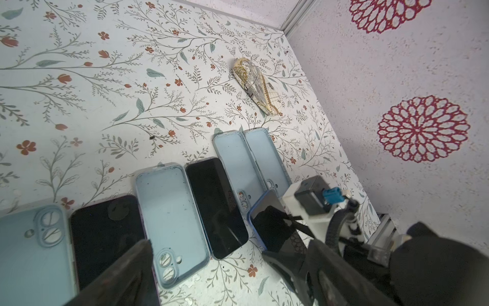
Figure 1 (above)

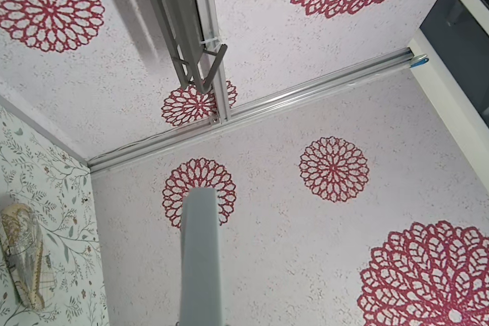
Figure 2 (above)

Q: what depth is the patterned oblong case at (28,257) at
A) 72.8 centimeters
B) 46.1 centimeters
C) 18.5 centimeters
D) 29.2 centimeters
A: B
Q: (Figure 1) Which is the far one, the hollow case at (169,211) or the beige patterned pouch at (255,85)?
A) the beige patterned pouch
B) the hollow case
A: A
